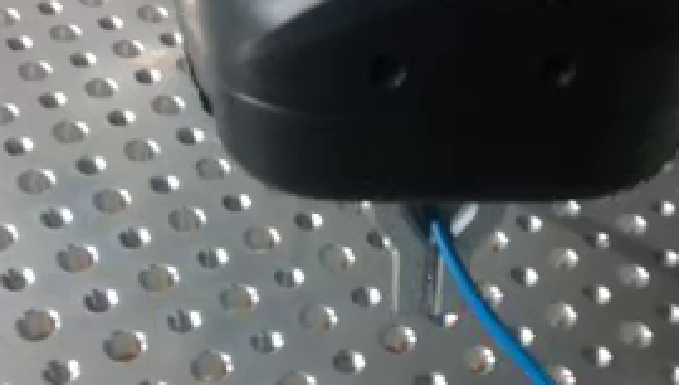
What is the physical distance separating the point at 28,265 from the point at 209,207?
0.046 meters

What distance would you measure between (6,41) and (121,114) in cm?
4.6

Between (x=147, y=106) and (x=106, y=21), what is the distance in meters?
0.044

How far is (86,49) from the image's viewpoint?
0.795 feet

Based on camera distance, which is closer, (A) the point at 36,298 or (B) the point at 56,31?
(A) the point at 36,298

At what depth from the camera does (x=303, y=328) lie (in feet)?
0.601

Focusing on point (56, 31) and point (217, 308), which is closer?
point (217, 308)

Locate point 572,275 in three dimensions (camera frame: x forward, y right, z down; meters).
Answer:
(0.205, 0.063, 0.023)

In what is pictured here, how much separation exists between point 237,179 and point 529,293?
85 millimetres

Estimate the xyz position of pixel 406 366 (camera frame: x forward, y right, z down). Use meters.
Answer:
(0.179, 0.016, 0.041)

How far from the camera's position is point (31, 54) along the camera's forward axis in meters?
0.238

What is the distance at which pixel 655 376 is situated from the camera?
0.610 feet

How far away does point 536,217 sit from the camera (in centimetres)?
21.8

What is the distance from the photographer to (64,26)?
249mm

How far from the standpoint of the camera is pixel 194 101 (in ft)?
0.764

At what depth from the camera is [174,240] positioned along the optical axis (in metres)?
0.197
